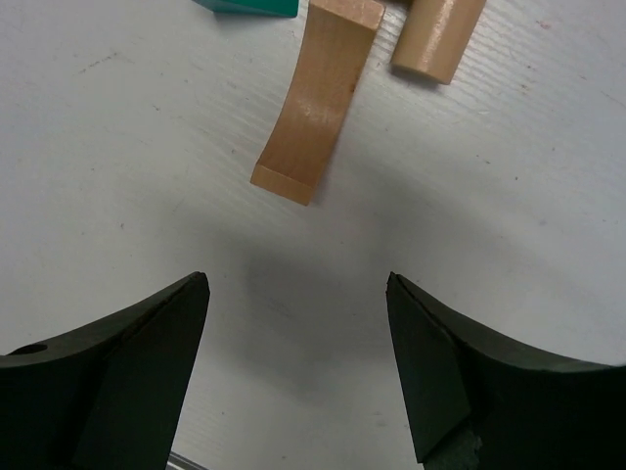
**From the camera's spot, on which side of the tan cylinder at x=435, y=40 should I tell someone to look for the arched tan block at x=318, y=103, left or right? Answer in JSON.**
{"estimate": "left"}

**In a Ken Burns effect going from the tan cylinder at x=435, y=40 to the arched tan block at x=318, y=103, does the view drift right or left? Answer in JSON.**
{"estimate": "left"}

